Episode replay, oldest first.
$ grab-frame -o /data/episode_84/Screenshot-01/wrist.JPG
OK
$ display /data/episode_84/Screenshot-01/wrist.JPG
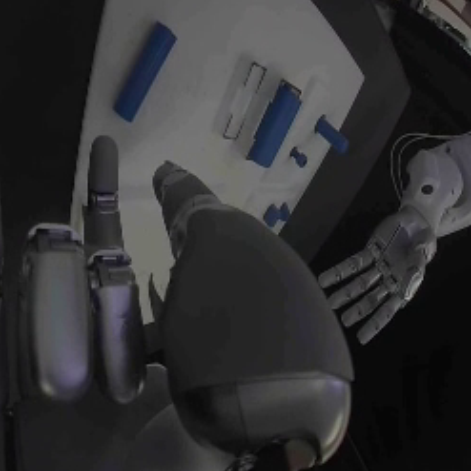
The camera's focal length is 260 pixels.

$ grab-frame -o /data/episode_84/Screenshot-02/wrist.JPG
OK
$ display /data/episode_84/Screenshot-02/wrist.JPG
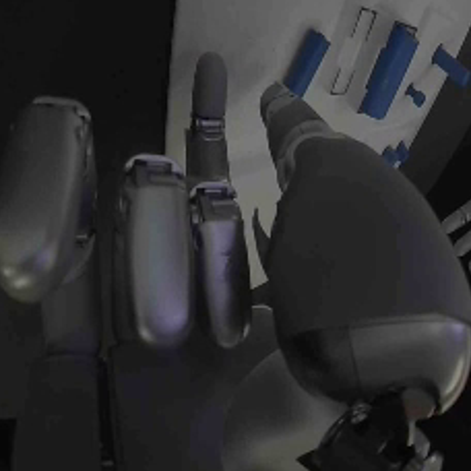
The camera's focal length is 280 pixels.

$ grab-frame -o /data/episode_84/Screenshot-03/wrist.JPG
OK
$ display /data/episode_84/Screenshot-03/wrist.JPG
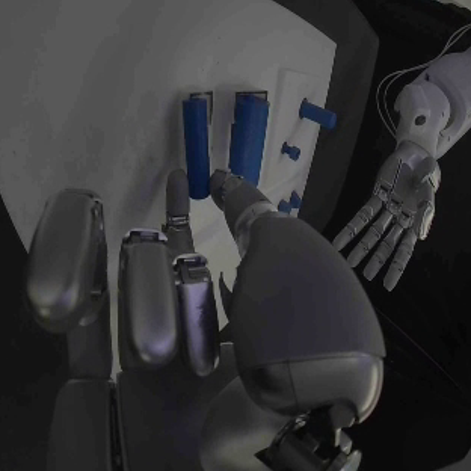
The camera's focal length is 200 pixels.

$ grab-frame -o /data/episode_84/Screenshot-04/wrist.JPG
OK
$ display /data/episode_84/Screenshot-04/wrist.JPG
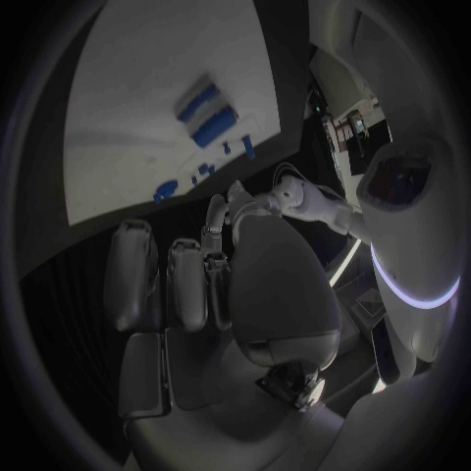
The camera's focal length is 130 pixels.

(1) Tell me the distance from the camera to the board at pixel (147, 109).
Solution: 0.104 metres.
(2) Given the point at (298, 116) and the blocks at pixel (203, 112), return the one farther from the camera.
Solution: The point at (298, 116).
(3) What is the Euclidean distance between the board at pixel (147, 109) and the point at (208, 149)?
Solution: 0.178 metres.
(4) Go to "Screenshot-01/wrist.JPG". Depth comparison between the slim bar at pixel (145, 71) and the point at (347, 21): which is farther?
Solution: The point at (347, 21).
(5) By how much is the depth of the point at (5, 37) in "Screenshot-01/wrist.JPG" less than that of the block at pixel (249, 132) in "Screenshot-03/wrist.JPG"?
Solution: 0.076 metres.
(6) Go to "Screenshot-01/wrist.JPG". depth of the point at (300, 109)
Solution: 0.298 metres.
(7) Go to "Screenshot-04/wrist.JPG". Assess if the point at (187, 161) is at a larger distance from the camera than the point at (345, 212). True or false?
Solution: False.
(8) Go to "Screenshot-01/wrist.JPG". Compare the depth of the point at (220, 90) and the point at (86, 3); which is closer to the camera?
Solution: The point at (86, 3).
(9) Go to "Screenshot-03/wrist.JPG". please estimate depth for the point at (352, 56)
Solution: 0.334 metres.
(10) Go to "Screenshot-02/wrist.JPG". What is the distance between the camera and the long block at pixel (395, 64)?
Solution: 0.170 metres.
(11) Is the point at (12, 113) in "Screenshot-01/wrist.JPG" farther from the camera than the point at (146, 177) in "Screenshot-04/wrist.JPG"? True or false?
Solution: False.
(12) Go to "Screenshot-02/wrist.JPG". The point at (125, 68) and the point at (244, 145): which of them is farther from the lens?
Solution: The point at (244, 145).
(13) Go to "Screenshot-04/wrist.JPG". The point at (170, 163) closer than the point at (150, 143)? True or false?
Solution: False.
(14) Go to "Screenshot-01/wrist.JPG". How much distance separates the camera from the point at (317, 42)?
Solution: 0.257 metres.
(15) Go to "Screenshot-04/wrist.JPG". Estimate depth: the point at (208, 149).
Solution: 0.272 metres.
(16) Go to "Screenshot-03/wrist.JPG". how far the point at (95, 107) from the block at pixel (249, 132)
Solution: 0.109 metres.
